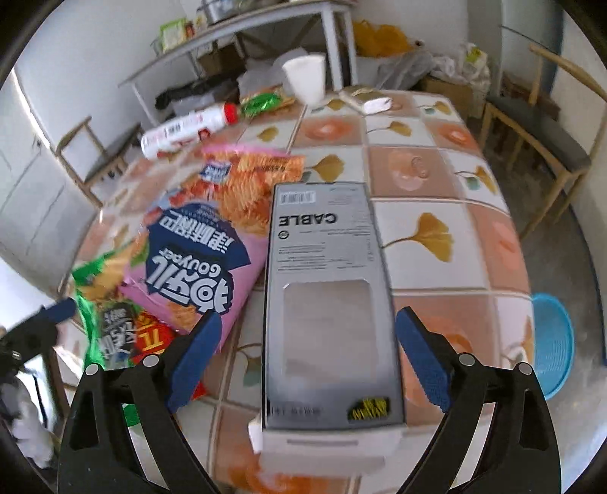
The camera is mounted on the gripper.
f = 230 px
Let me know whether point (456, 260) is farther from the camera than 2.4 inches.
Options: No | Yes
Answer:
Yes
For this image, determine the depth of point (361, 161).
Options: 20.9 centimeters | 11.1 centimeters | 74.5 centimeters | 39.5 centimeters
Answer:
20.9 centimeters
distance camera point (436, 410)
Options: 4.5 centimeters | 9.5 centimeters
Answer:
9.5 centimeters
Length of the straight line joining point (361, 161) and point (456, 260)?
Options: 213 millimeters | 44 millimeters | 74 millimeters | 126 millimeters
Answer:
126 millimeters
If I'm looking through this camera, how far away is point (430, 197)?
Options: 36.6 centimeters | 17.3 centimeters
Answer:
17.3 centimeters
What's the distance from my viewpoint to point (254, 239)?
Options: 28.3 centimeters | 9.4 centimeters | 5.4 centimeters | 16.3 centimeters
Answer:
16.3 centimeters
